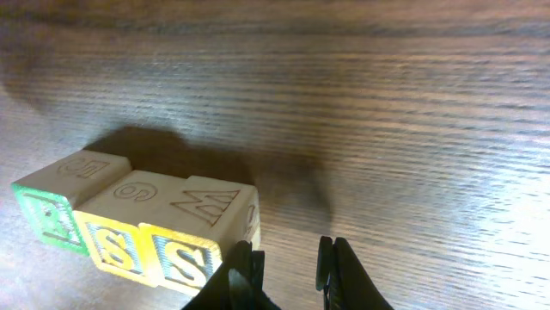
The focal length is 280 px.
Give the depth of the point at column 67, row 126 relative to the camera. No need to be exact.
approx. 13 cm
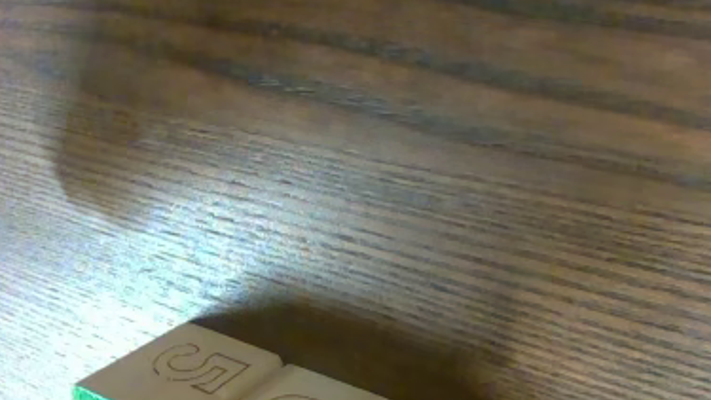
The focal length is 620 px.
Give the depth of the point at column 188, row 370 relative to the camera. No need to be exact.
approx. 13 cm
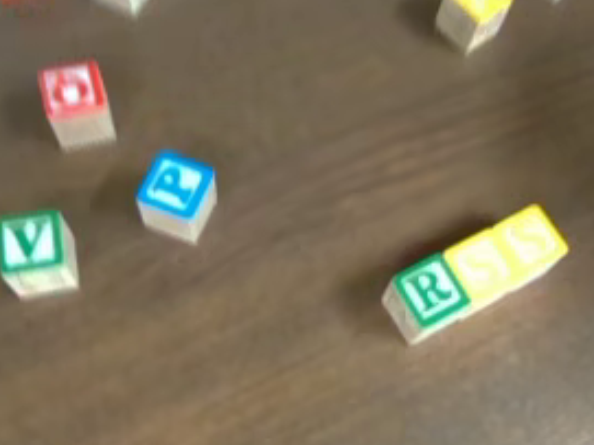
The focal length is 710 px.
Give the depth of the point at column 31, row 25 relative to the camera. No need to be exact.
approx. 44 cm
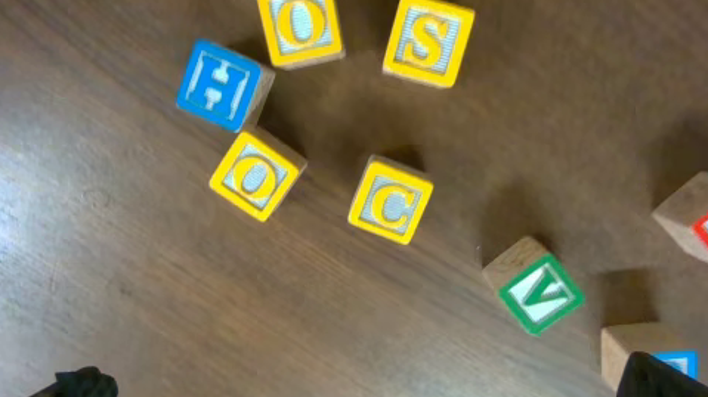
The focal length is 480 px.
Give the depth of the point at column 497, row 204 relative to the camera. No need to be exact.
approx. 24 cm
